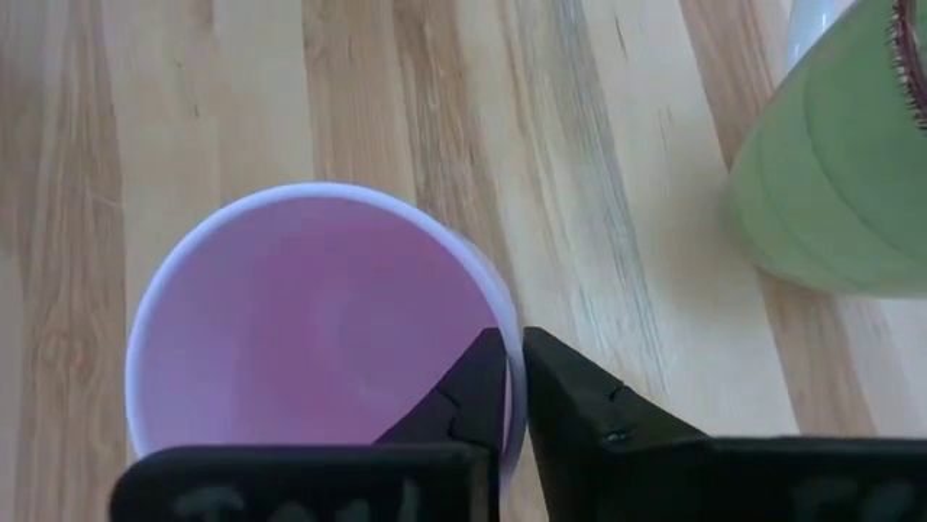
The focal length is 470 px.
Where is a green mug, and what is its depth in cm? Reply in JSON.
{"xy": [826, 205], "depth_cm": 12.3}
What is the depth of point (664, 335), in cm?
18.6
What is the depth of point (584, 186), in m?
0.200
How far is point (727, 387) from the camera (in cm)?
18.1
